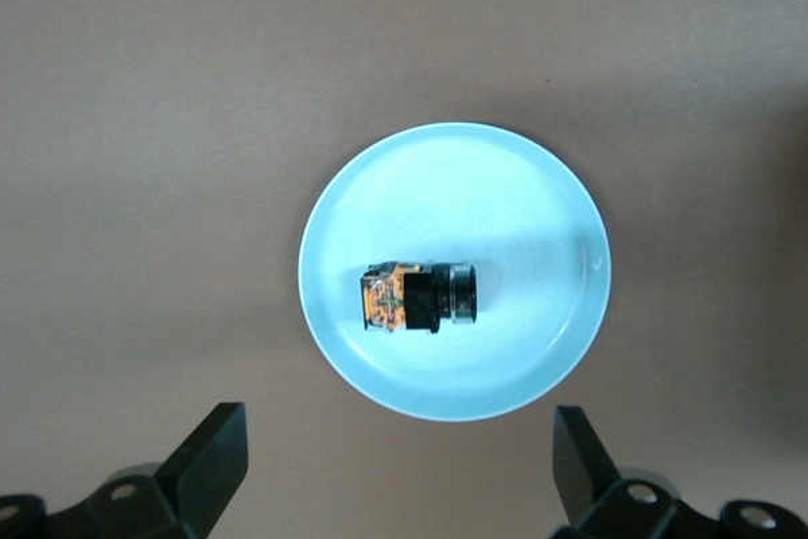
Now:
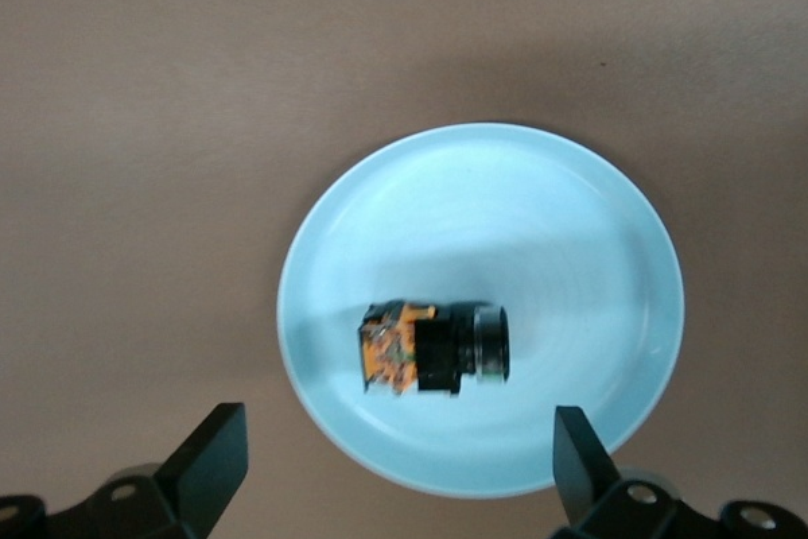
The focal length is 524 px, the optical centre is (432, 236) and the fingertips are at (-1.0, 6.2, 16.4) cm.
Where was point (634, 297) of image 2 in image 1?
[575, 262]
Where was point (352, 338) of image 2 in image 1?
[355, 288]
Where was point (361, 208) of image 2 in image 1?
[364, 188]
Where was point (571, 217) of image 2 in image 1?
[526, 198]
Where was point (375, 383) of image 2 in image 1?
[372, 323]
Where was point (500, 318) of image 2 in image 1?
[470, 272]
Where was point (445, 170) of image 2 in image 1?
[430, 158]
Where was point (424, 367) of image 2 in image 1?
[411, 310]
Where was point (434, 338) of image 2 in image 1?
[419, 287]
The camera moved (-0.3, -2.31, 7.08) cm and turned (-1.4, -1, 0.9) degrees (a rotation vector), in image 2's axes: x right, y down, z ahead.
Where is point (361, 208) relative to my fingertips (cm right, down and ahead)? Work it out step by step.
In image 1: (364, 188)
Lens distortion: small
With the camera's turn undone = (364, 188) rotated by (1.4, 1, -0.9) degrees = (372, 176)
Shift in y = 176 - 208 = -32 px
Pixels from centre = 176 - 236 = -60 px
Depth = (focal length × move down - pixels from centre × move ahead) / shift = (524 × (-2.31) - (-60) × 7.08) / (-32) = (-1210.44 - (-424.8)) / (-32) = -785.64 / (-32) = 24.6 cm
Right of the camera = (x - centre x) × depth / focal length = (361 - 432) × 24.6 / 524 = -3.3 cm
Down from the camera = (y - centre y) × depth / focal length = (208 - 236) × 24.6 / 524 = -1.3 cm
From the fingertips = (right, down, depth) - fingertips = (-3.3, -1.3, 24.6) - (-1.0, 6.2, 16.4) = (-2.3, -7.5, 8.2) cm
Is that point where the fingertips would close? no
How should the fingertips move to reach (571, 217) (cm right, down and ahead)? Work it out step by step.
In image 1: (526, 198)
Lens distortion: small
With the camera's turn undone = (526, 198) rotated by (1.4, 1, -0.9) degrees = (535, 183)
Shift in x = 535 - 571 = -36 px
Pixels from centre = 535 - 432 = 103 px
Depth = (focal length × move right - pixels from centre × move ahead) / shift = (524 × (-0.3) - 103 × 7.08) / (-36) = (-157.2 - 729.24) / (-36) = -886.44 / (-36) = 24.6 cm
Right of the camera = (x - centre x) × depth / focal length = (571 - 432) × 24.6 / 524 = 6.5 cm
Down from the camera = (y - centre y) × depth / focal length = (217 - 236) × 24.6 / 524 = -0.9 cm
From the fingertips = (right, down, depth) - fingertips = (6.5, -0.9, 24.6) - (-1.0, 6.2, 16.4) = (7.5, -7.1, 8.2) cm
Is that point where the fingertips would close? no
